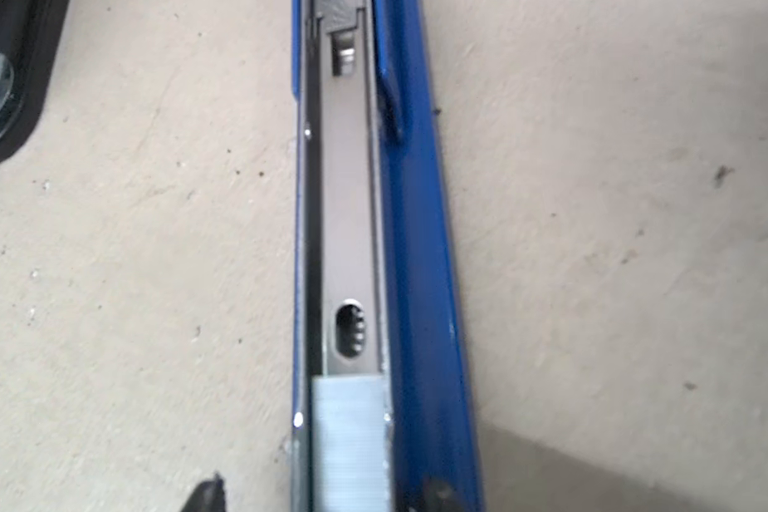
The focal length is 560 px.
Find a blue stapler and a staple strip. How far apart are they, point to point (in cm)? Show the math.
Blue stapler: at (422, 225), depth ≈ 12.0 cm
Staple strip: at (347, 466), depth ≈ 8.8 cm
Offset in the image plane ≈ 3.8 cm
Depth offset = 12.0 − 8.8 = 3.2 cm
Straight-line distance = √(offset in the image plane² + depth offset²) = √(3.8² + 3.2²) = 5.0 cm
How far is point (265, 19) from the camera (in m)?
0.165
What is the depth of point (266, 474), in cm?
11.8
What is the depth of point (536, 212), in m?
0.121
